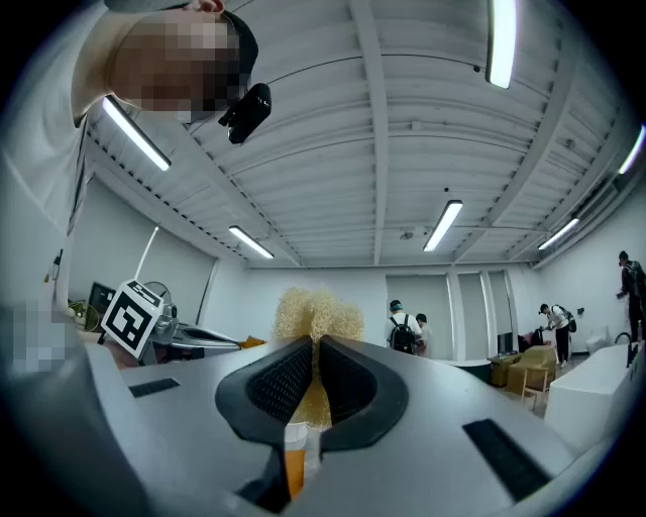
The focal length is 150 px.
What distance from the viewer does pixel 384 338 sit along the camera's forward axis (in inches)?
110.37

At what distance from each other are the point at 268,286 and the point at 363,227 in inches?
110.70

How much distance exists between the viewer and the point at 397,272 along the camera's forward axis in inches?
129.96

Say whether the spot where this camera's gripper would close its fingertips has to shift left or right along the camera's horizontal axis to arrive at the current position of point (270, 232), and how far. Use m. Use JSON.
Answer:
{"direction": "left", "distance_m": 0.903}

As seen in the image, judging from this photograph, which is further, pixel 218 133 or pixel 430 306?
pixel 430 306

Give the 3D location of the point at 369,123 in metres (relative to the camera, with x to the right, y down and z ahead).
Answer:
(0.414, -1.167, 1.016)

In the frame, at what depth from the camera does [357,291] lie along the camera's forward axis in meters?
3.322

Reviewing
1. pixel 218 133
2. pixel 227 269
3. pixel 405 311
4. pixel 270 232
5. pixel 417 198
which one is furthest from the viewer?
pixel 227 269

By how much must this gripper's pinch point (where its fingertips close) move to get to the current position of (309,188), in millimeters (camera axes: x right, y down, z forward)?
(-144, -947, 1686)

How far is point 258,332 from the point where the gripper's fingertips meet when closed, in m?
4.020

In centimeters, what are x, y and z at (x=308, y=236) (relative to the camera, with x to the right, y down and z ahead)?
(-25.0, -44.1, 285.7)

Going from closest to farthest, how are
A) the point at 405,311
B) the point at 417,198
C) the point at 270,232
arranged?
1. the point at 417,198
2. the point at 270,232
3. the point at 405,311

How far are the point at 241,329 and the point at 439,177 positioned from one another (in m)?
4.880

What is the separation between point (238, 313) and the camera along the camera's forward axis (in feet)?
12.259

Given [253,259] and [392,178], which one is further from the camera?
[253,259]

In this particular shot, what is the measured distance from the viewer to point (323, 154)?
1366mm

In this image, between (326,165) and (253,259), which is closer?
(326,165)

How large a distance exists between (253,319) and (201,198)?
9.749ft

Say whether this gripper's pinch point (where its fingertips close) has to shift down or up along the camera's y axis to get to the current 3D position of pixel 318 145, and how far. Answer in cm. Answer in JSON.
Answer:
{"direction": "up", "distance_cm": 115.6}

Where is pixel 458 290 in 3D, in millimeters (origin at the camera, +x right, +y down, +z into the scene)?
(3140, 693, 2768)

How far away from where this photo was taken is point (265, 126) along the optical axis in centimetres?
109.7

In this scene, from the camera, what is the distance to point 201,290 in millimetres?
3044

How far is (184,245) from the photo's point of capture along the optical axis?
8.705ft

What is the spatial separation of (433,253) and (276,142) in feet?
11.523

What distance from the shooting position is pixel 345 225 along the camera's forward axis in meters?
2.425

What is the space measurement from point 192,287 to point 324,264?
3.127 metres

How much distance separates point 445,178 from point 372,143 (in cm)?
95.4
